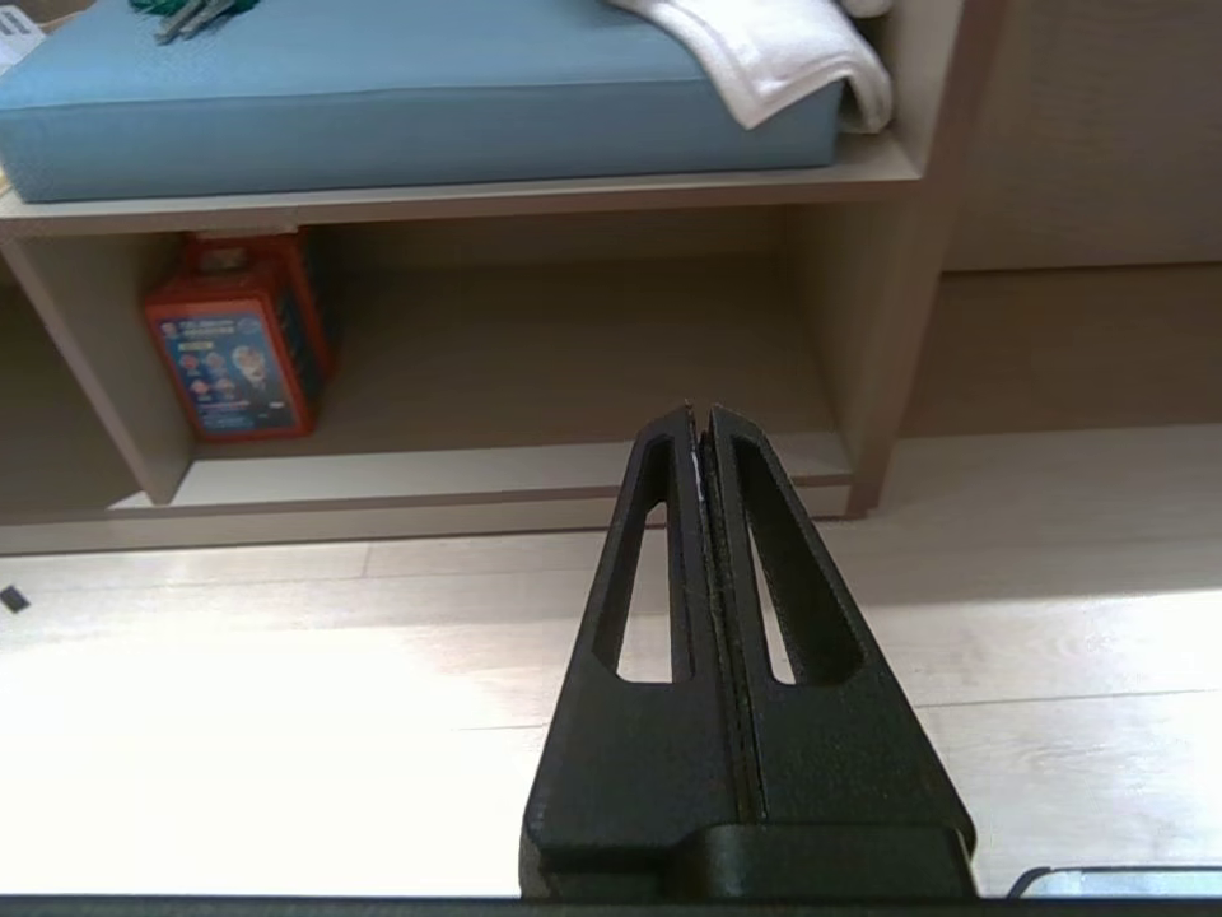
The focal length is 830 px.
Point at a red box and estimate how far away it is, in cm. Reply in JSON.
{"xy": [224, 316], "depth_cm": 88.7}
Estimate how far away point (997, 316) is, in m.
1.28
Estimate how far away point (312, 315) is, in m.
1.03
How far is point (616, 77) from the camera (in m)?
0.67
